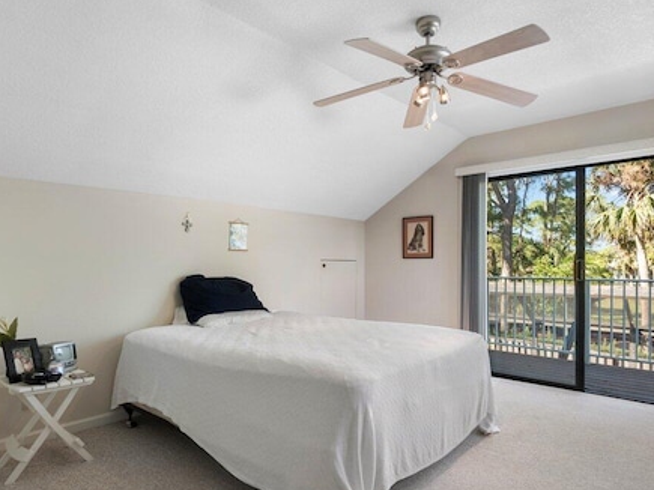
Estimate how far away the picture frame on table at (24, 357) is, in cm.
242.6
